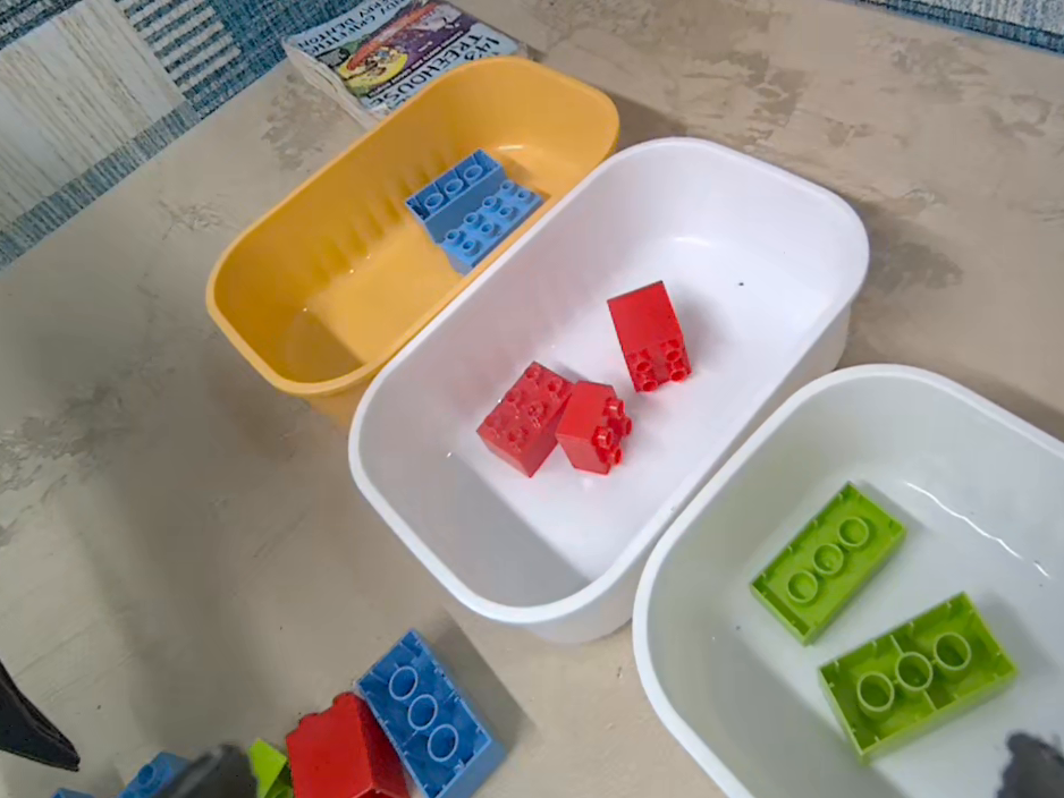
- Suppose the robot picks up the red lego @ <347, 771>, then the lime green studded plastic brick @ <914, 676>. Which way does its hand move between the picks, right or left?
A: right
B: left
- A: right
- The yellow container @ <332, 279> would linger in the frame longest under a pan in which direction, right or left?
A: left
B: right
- A: left
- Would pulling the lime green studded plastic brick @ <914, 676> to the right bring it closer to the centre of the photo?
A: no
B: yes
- A: no
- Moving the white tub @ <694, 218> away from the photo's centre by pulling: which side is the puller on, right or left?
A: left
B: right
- B: right
